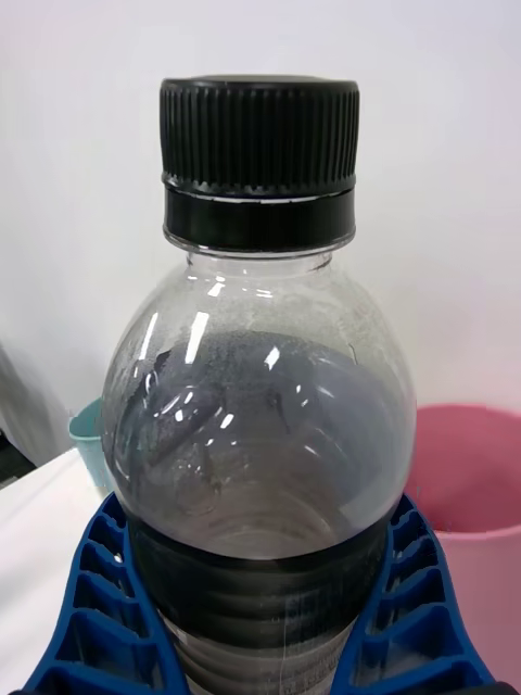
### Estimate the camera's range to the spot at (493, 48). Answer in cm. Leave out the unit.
29.9

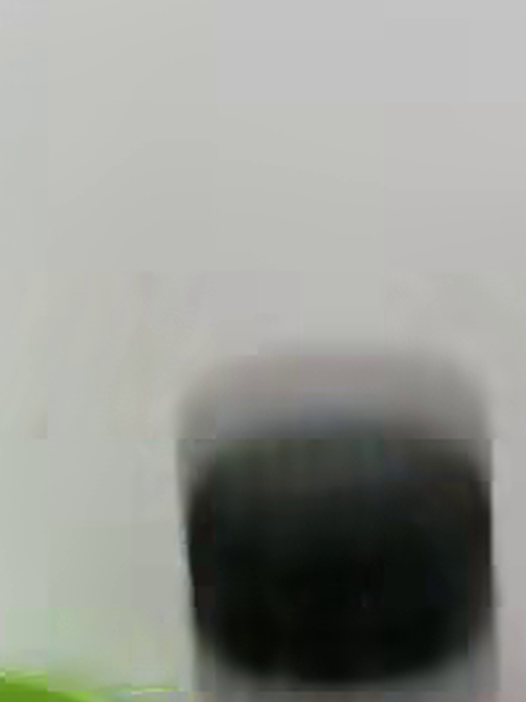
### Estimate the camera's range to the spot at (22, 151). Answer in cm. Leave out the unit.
28.5

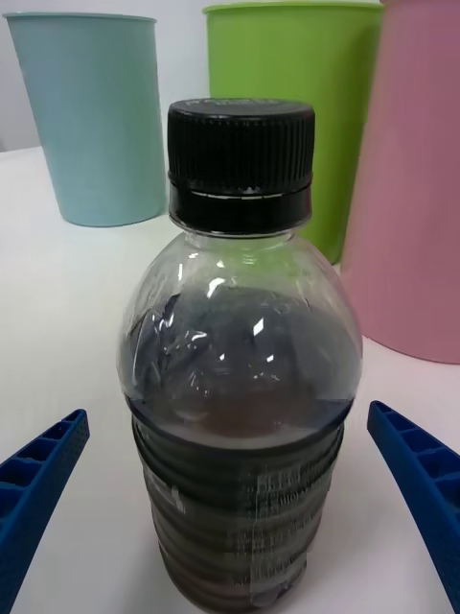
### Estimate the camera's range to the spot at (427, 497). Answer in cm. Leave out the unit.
9.7

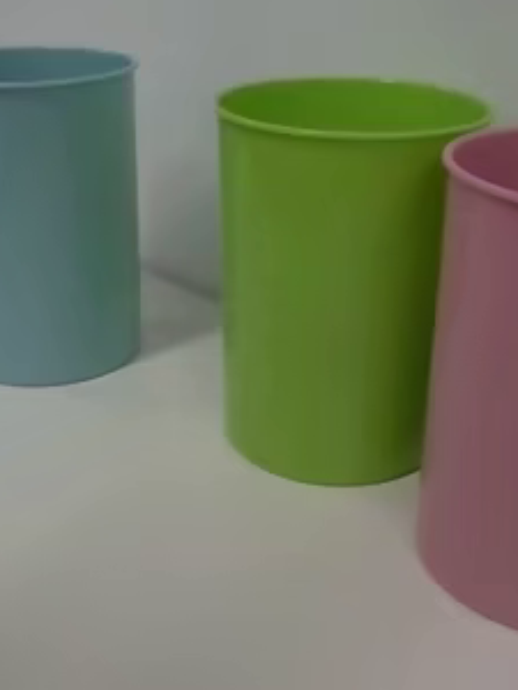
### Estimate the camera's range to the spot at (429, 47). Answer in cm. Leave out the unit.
59.8

